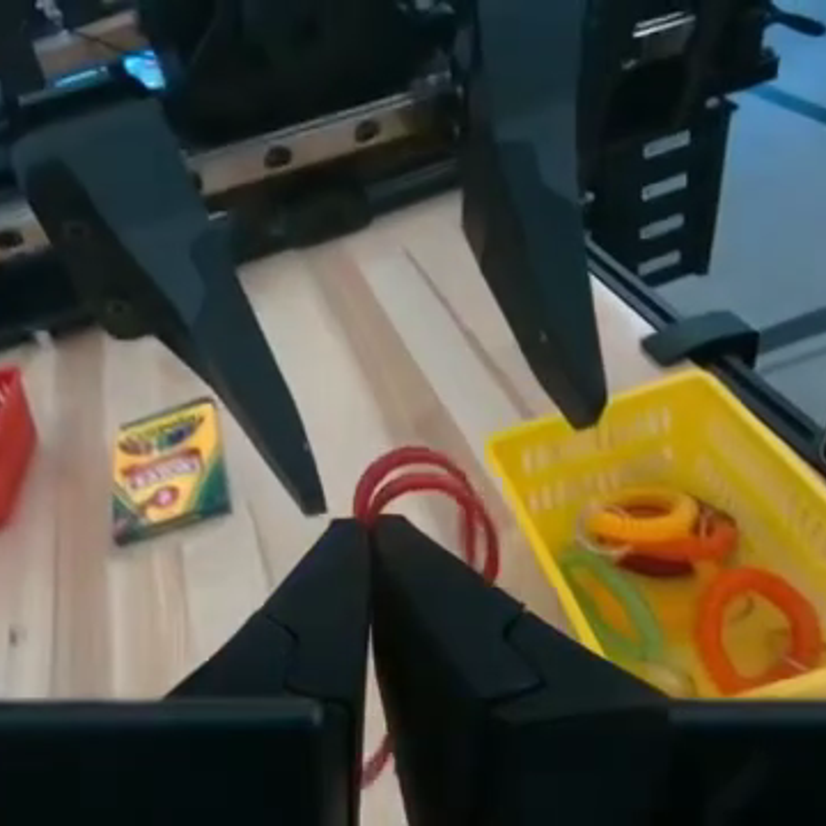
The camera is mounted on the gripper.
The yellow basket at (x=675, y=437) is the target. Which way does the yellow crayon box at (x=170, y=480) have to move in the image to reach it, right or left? right
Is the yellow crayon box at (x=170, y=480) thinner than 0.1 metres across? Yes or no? Yes
